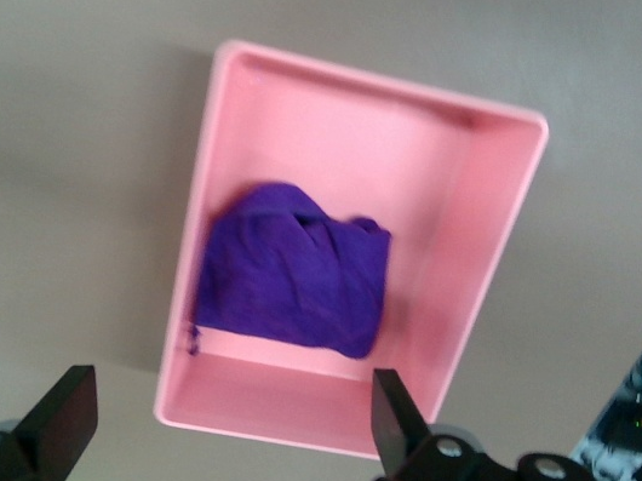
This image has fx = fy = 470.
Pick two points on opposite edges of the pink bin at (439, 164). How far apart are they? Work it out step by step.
Actual size: about 24.2 cm
Edge pixels: (184, 228), (482, 299)
Apparent size = sqrt((482 - 184)^2 + (299 - 228)^2) = 306 px
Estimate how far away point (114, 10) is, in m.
0.396
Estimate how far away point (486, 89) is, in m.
0.419
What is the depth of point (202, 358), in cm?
49.0
